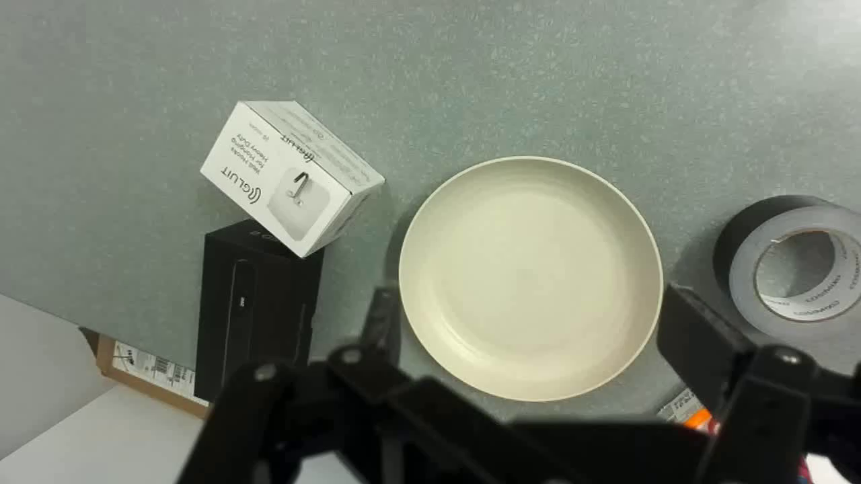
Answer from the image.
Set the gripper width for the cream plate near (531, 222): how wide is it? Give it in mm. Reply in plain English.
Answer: The cream plate near (531, 222) measures 253mm across.
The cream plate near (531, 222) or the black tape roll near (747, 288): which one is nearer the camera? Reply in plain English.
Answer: Looking at the cream plate near (531, 222) and the black tape roll near (747, 288), the camera sits closer to the black tape roll.
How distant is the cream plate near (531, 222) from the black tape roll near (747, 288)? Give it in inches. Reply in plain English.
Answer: A straight line from the black tape roll near (747, 288) to the cream plate near (531, 222) would be 7.6in long.
